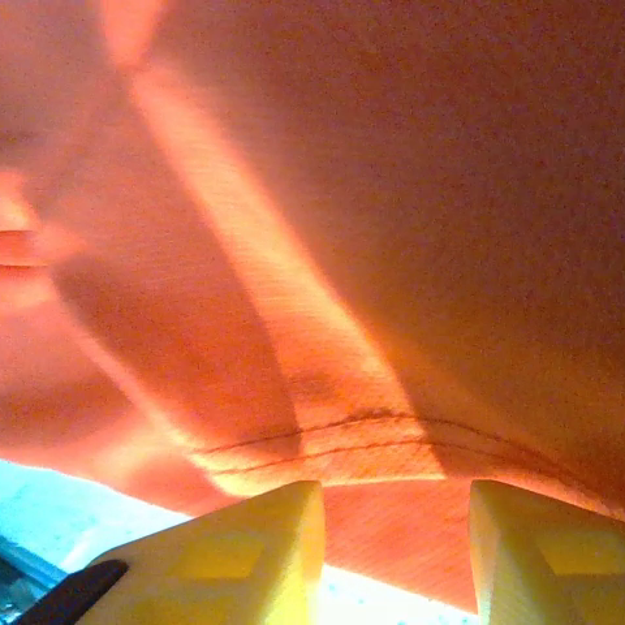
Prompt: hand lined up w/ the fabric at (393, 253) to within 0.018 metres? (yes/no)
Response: No.

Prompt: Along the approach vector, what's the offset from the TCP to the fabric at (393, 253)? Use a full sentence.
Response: Along the gripper's pointing direction, the fabric at (393, 253) lies ahead of the fingertips by 0.7 inches.

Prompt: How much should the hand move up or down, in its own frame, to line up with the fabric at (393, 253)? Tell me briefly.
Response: The gripper should go 1.7 inches up.

